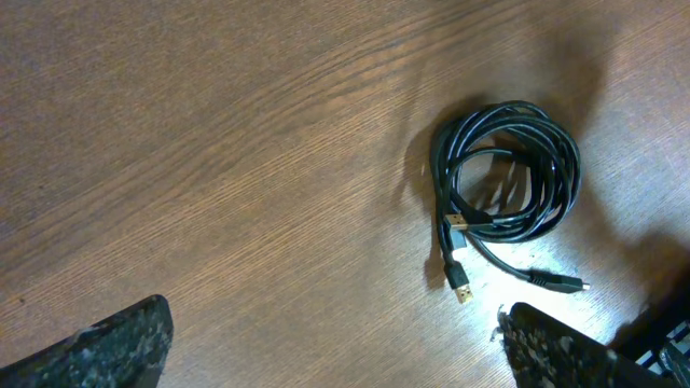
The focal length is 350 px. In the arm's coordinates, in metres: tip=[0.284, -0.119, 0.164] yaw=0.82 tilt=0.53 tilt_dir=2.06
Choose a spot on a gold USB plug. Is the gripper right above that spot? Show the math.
Gold USB plug: pixel (463, 291)
Where the gripper would land: (300, 248)
Gap right in the image ≈ 0.128 m
Gap up in the image ≈ -0.035 m
Image right, in the arm's axes = (cos(yaw), sin(yaw)) = (cos(0.82), sin(0.82)) = (0.682, 0.731)
Image up, in the arm's axes = (-sin(yaw), cos(yaw)) = (-0.731, 0.682)
Move = gap right * image right + gap up * image up = 0.128 * (0.682, 0.731) + (-0.035) * (-0.731, 0.682) = (0.113, 0.070) m
New position = tip + move = (0.284, -0.119) + (0.113, 0.070) = (0.397, -0.049) m
Distance to move = sqrt(0.113^2 + 0.070^2) = 0.133 m
Lined up (within 0.02 m)? 0.133 >= 0.02, so no
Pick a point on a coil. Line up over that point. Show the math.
Coil: pixel (507, 174)
Where the gripper would land: (300, 248)
Gap right in the image ≈ 0.180 m
Gap up in the image ≈ 0.062 m
Image right, in the arm's axes = (cos(yaw), sin(yaw)) = (cos(0.82), sin(0.82)) = (0.682, 0.731)
Image up, in the arm's axes = (-sin(yaw), cos(yaw)) = (-0.731, 0.682)
Move = gap right * image right + gap up * image up = 0.180 * (0.682, 0.731) + 0.062 * (-0.731, 0.682) = (0.077, 0.174) m
New position = tip + move = (0.284, -0.119) + (0.077, 0.174) = (0.361, 0.055) m
Distance to move = sqrt(0.077^2 + 0.174^2) = 0.190 m
Already lined up (within 0.02 m)? 0.190 >= 0.02, so no
